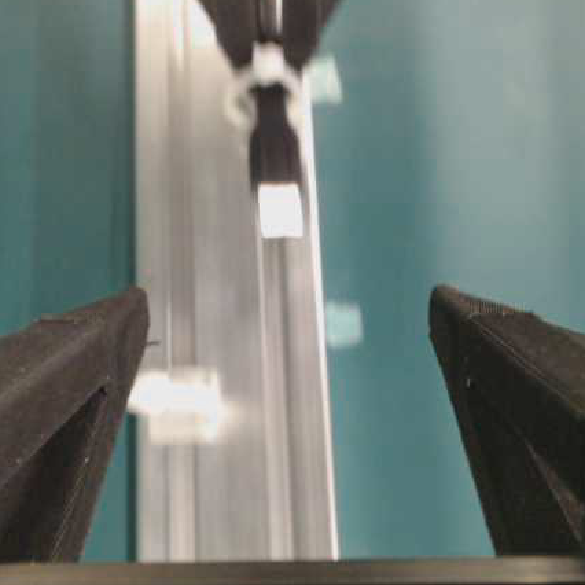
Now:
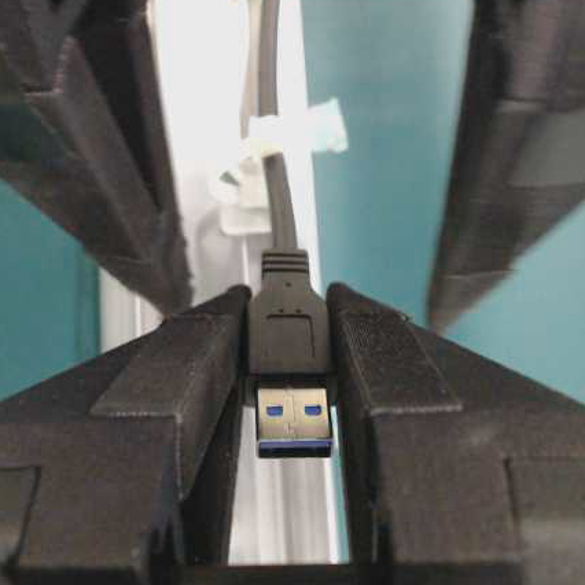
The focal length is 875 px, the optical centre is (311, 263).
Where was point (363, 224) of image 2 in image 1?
[355, 165]
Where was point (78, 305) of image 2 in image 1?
[112, 228]
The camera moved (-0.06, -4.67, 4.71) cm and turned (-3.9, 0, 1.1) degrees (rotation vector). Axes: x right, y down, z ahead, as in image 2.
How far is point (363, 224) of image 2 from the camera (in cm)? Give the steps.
In image 1: (355, 165)
Lens distortion: small
Without the rotation = (355, 165) rotated by (3.9, 0, -1.1) degrees = (353, 103)
Shift in y = 103 - 224 = -121 px
Pixels from centre = 103 - 263 = -160 px
Depth = (focal length * move down - pixels from centre * move ahead) / shift = (875 * (-4.67) - (-160) * 4.71) / (-121) = (-4086.25 - (-753.6)) / (-121) = -3332.65 / (-121) = 27.5 cm
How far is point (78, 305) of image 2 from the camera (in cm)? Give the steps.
In image 1: (112, 228)
Lens distortion: small
Without the rotation = (112, 228) rotated by (3.9, 0, -1.1) degrees = (110, 172)
Shift in y = 172 - 305 = -133 px
Pixels from centre = 172 - 263 = -91 px
Depth = (focal length * move down - pixels from centre * move ahead) / shift = (875 * (-4.67) - (-91) * 4.71) / (-133) = (-4086.25 - (-428.61)) / (-133) = -3657.64 / (-133) = 27.5 cm
